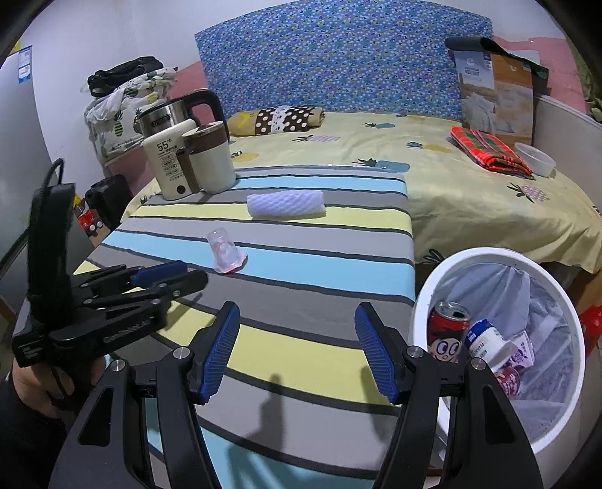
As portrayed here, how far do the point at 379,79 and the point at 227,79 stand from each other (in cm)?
98.3

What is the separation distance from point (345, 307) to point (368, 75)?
4.583 ft

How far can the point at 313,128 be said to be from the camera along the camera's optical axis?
1.058m

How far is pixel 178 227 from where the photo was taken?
0.368m

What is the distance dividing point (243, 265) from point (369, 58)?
1393 millimetres

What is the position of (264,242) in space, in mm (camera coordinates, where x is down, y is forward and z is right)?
(-9, 296, -38)

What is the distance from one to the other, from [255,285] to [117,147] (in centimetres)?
124.6

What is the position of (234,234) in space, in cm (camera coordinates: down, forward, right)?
(-2.1, 32.0, -8.4)

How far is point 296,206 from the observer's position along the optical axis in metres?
0.311

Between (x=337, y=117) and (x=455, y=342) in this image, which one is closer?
(x=455, y=342)

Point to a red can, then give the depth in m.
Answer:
(448, 335), 0.191 m

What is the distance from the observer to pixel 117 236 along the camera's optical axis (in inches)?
15.74

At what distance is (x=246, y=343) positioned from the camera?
190mm

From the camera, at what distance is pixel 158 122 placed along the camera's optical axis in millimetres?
366

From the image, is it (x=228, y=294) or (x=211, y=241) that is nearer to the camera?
(x=228, y=294)

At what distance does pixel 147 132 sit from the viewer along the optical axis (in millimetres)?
377

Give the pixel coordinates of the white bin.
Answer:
(502, 259)

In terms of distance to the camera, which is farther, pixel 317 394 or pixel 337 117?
pixel 337 117

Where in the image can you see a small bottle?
[485,342]

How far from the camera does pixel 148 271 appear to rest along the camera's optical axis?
0.183 metres
